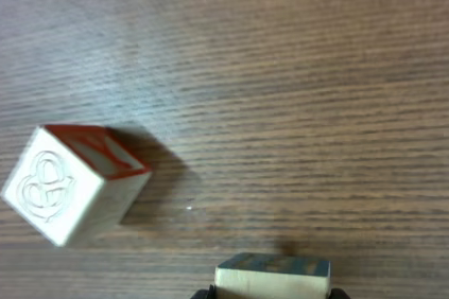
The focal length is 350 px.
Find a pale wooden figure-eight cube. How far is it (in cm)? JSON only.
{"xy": [79, 178], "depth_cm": 10.9}
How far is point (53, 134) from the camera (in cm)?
10.9
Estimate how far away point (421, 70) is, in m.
0.113
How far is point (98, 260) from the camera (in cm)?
14.9
